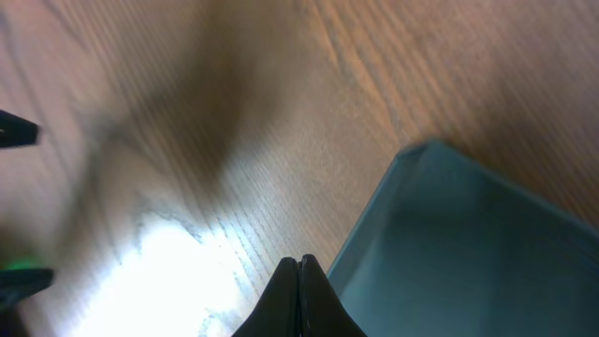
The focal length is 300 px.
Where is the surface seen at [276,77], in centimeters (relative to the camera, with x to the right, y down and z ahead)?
(-1.8, -8.1, 27.3)

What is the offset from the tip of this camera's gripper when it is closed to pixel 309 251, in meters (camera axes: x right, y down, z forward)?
(0.011, 0.037, 0.165)

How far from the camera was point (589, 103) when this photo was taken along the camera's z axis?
0.827 feet

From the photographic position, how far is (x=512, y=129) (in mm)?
255

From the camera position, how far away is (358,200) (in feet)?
0.853

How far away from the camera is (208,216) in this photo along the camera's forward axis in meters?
0.269

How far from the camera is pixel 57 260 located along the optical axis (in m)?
0.276

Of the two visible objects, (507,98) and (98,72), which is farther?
(98,72)

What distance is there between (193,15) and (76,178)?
0.614 feet

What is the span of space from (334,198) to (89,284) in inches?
9.23

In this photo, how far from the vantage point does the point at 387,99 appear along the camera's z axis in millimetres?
264

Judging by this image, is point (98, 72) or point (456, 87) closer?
point (456, 87)

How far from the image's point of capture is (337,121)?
0.873 ft

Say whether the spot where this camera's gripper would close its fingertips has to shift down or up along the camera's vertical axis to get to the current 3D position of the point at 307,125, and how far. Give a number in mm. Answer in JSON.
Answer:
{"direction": "up", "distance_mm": 71}

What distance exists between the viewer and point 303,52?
272 millimetres

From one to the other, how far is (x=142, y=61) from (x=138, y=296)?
0.706 feet

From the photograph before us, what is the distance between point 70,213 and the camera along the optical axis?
0.914 feet

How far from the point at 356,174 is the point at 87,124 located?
0.831 feet

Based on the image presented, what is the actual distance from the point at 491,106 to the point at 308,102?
0.515ft

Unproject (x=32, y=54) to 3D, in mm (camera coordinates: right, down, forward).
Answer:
(-257, -109, 292)

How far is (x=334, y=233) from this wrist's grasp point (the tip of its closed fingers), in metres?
0.170

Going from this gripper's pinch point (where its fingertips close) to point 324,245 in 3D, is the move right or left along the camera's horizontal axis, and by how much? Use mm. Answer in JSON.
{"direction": "right", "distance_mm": 24}

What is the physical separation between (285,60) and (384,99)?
0.094m

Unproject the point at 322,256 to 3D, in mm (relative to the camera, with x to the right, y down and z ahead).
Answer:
(22, 77, 259)
